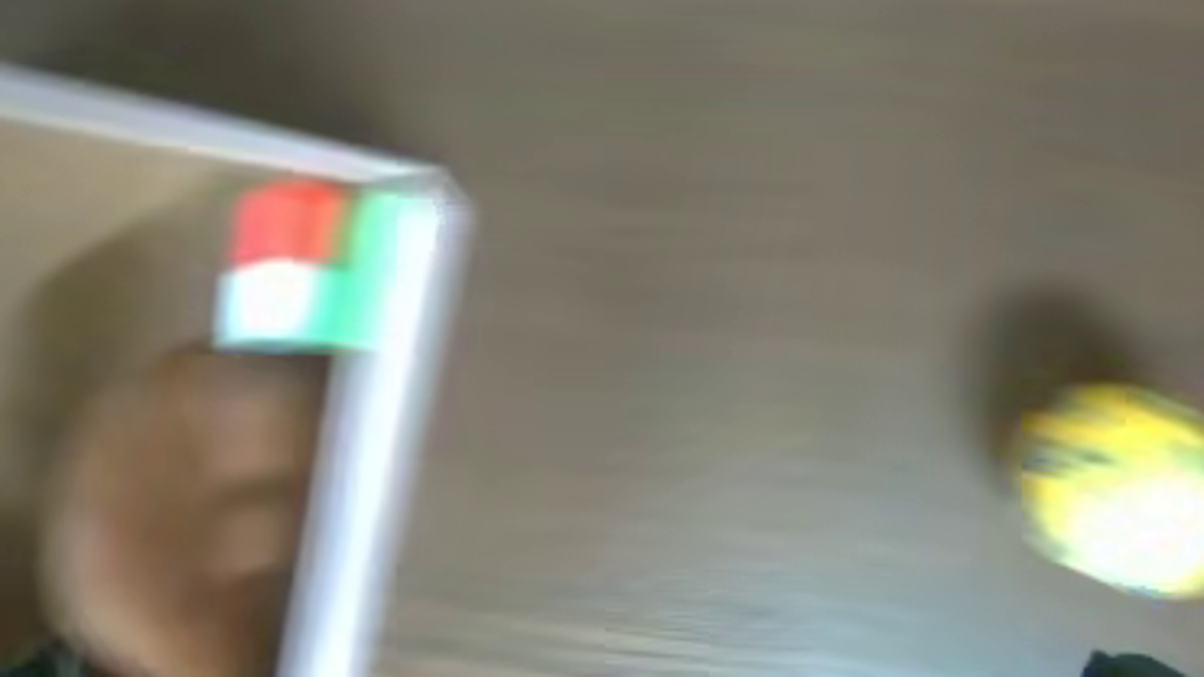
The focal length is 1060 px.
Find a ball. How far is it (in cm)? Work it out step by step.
Location: (1137, 476)
Edges: (1103, 582), (1174, 404)
Size in the image = sqrt((1174 - 1103)^2 + (582 - 404)^2) = 192 px
Actual size: about 6.3 cm
Distance = focal length * actual size / size in the image = 1060 * 6.3 / 192 = 34.8 cm
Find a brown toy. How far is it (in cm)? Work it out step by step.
Location: (190, 450)
Edges: (49, 502), (292, 549)
Size in the image = sqrt((292 - 49)^2 + (549 - 502)^2) = 248 px
Actual size: about 7.6 cm
Distance = focal length * actual size / size in the image = 1060 * 7.6 / 248 = 32.5 cm
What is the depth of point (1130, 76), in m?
0.392
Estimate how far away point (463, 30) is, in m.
0.384
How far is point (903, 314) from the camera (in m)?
0.389
